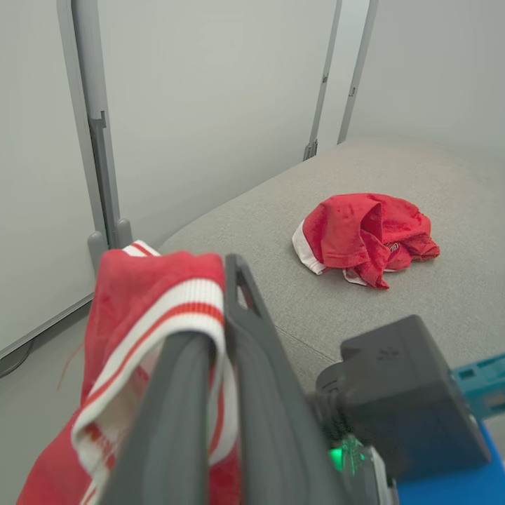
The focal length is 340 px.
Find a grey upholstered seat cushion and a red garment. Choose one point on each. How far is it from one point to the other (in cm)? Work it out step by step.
Grey upholstered seat cushion: at (459, 290), depth ≈ 49.8 cm
Red garment: at (362, 236), depth ≈ 49.0 cm
Difference in the image plane ≈ 16.8 cm
Depth difference = 49.8 − 49.0 = 0.8 cm
Straight-line distance = √(difference in the image plane² + depth difference²) = √(16.8² + 0.8²) = 16.8 cm
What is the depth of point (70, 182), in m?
0.701
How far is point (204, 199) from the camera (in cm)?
110.3
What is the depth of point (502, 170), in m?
1.008
